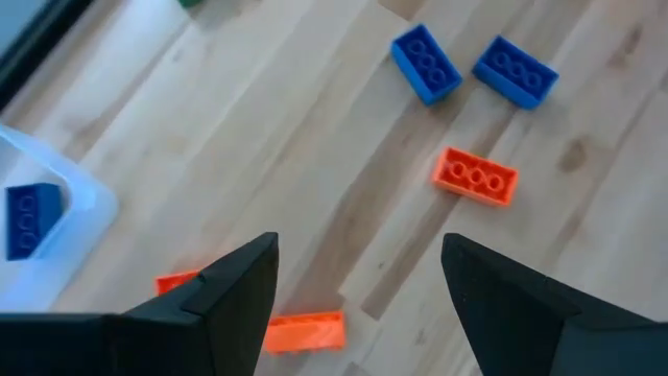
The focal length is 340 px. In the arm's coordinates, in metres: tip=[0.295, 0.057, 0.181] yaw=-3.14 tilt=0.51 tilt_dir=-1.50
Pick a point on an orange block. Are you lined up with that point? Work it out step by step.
Orange block: at (467, 173)
Spot straight below the gripper: (357, 247)
Gap right in the picture ≈ 0.093 m
Gap up in the picture ≈ 0.061 m
Picture right, in the arm's axes = (cos(yaw), sin(yaw)) = (cos(-3.14), sin(-3.14)) = (-1.000, -0.002)
Picture up, in the arm's axes = (-sin(yaw), cos(yaw)) = (0.002, -1.000)
Move = gap right × picture right + gap up × picture up = 0.093 × (-1.000, -0.002) + 0.061 × (0.002, -1.000) = (-0.093, -0.061) m
New position = tip + move = (0.295, 0.057) + (-0.093, -0.061) = (0.202, -0.004) m
Length of the move = √((-0.093)² + (-0.061)²) = 0.111 m
Lined up (within 0.02 m)? 0.111 ≥ 0.02, so no
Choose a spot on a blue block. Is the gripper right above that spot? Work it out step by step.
Blue block: at (428, 68)
Spot straight below the gripper: (357, 247)
Gap right in the picture ≈ 0.064 m
Gap up in the picture ≈ 0.156 m
Picture right, in the arm's axes = (cos(yaw), sin(yaw)) = (cos(-3.14), sin(-3.14)) = (-1.000, -0.002)
Picture up, in the arm's axes = (-sin(yaw), cos(yaw)) = (0.002, -1.000)
Move = gap right × picture right + gap up × picture up = 0.064 × (-1.000, -0.002) + 0.156 × (0.002, -1.000) = (-0.064, -0.156) m
New position = tip + move = (0.295, 0.057) + (-0.064, -0.156) = (0.231, -0.099) m
Length of the move = √((-0.064)² + (-0.156)²) = 0.169 m
Lined up (within 0.02 m)? 0.169 ≥ 0.02, so no
